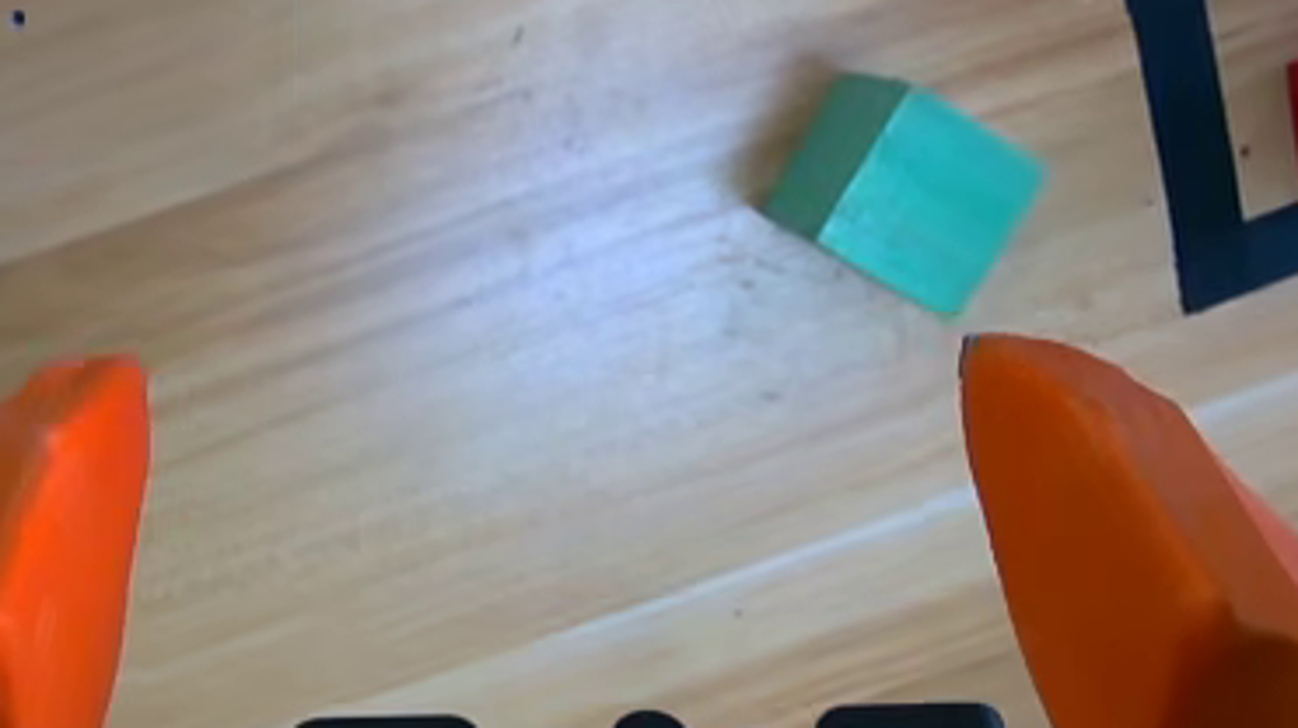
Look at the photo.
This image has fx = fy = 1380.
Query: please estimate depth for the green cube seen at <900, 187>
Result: Approximately 0.303m.
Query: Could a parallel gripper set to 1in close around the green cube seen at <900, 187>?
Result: no
